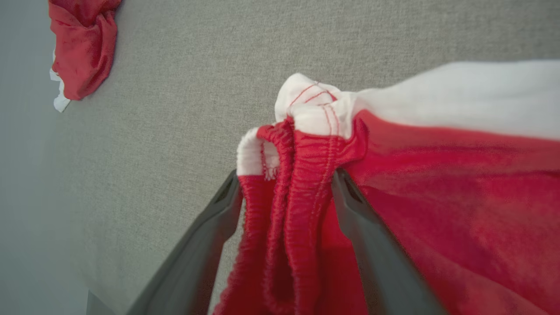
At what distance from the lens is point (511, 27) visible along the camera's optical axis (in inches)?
4.29

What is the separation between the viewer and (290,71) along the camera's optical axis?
160 millimetres

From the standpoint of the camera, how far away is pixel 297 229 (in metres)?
0.107

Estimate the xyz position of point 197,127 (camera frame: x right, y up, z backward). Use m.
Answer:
(-0.072, 0.026, -0.191)

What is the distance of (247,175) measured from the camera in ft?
0.347

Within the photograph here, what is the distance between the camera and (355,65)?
14.0 centimetres

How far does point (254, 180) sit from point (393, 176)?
0.079m

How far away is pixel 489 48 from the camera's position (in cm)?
11.2

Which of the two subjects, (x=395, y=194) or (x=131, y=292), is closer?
(x=395, y=194)

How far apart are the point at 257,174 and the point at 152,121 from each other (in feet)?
0.559

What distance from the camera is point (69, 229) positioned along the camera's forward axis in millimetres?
288

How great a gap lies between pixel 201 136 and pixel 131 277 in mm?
172

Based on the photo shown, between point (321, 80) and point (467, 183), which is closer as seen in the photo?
point (467, 183)

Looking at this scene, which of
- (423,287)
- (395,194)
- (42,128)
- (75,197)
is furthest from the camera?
(42,128)

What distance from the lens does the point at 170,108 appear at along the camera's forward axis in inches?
8.34

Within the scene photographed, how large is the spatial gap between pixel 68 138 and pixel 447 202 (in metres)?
0.458

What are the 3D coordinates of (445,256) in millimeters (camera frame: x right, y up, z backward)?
(87, -52, -110)

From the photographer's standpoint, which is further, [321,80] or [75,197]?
[75,197]

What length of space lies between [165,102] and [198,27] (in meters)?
0.083

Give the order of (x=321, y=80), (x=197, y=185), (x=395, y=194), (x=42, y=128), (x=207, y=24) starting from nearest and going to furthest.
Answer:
(x=395, y=194)
(x=321, y=80)
(x=197, y=185)
(x=207, y=24)
(x=42, y=128)

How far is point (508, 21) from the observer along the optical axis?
0.110 meters

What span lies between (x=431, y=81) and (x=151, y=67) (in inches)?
10.39

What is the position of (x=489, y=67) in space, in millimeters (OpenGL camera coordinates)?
(112, 48, -110)
